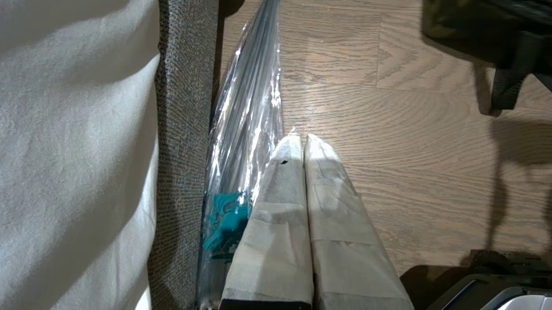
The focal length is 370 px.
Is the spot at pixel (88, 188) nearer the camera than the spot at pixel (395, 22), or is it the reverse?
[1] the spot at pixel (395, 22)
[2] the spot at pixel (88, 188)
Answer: [2]
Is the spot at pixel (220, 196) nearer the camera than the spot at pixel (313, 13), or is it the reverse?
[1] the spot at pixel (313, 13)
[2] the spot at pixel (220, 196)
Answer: [2]
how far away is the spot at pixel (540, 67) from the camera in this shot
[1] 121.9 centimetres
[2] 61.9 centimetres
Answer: [2]
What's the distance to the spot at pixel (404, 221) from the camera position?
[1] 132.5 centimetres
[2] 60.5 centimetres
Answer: [2]
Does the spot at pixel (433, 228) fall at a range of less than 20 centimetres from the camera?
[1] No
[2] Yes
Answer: [1]
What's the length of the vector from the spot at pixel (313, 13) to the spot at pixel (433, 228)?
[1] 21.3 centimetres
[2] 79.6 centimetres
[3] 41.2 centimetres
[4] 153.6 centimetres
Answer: [3]
